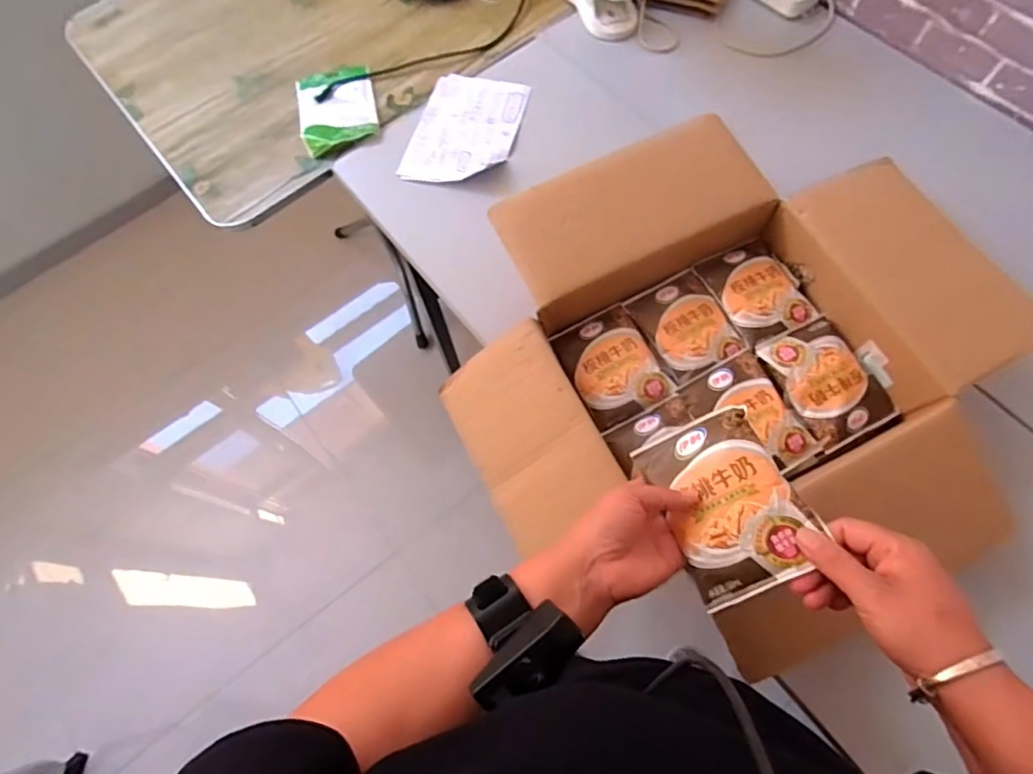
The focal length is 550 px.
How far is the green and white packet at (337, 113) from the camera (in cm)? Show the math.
Opposite edges: (313, 75), (329, 155)
Real size: about 12.6 cm
Size in the image = sqrt((329 - 313)^2 + (155 - 75)^2) = 82 px
Distance = focal length * real size / size in the image = 550 * 12.6 / 82 = 84.5 cm
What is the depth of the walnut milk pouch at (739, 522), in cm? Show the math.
Opposite edges: (689, 424), (778, 585)
Real size: about 13.9 cm
Size in the image = sqrt((778 - 689)^2 + (585 - 424)^2) = 184 px
Distance = focal length * real size / size in the image = 550 * 13.9 / 184 = 41.5 cm
